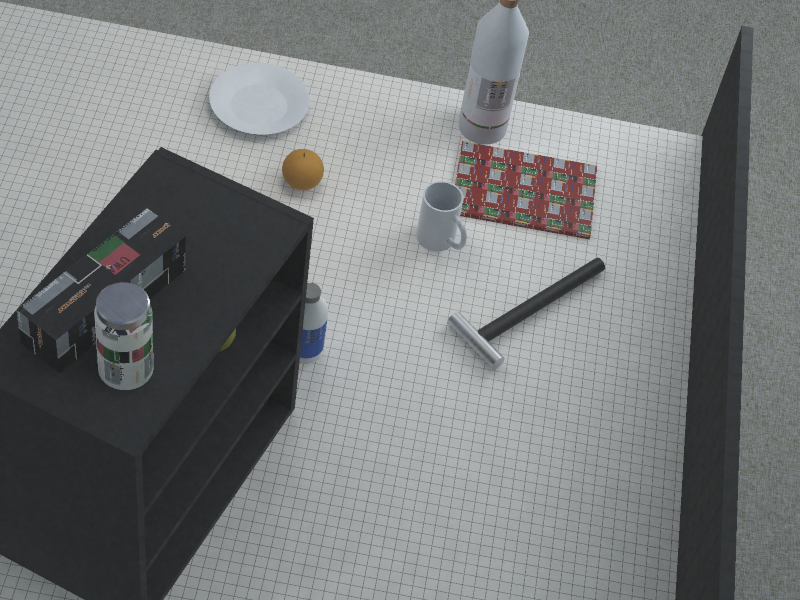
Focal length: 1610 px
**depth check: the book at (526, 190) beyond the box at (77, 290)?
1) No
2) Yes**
2

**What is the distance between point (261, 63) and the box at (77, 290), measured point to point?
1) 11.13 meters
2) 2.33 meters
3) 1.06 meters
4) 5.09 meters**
3

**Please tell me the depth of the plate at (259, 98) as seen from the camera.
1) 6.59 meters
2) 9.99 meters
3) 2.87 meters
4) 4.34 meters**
3

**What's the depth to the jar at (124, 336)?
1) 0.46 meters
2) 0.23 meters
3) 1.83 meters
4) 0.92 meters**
3

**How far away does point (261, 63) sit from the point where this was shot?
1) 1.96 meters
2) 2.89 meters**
2

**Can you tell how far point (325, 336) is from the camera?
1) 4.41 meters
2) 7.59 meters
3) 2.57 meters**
3

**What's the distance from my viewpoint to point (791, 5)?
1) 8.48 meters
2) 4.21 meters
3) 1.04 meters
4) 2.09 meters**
2

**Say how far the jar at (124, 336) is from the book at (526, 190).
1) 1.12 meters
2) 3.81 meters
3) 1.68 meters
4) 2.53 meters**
1

